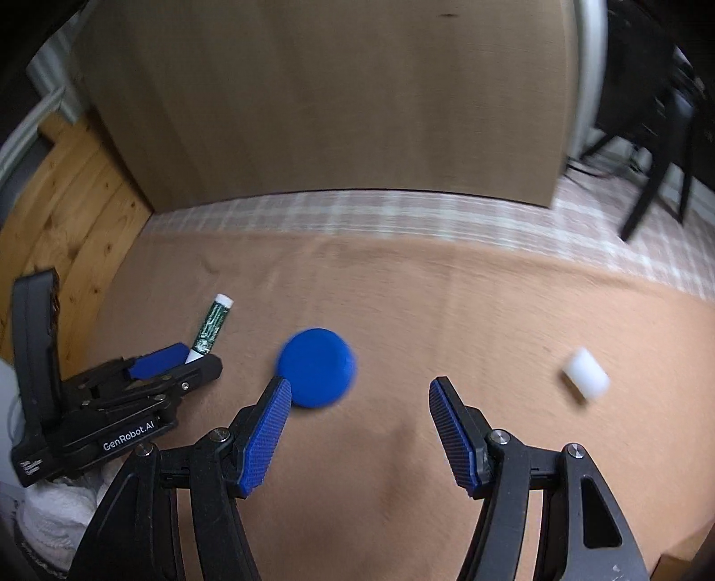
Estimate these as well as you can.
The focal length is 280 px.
The scene depth at the spot at pixel (506, 139) is 0.151 m.
The scene depth at the spot at pixel (557, 440) is 0.115 m.
From the viewpoint of this photo, the spot at pixel (559, 344) is 0.138 m away.
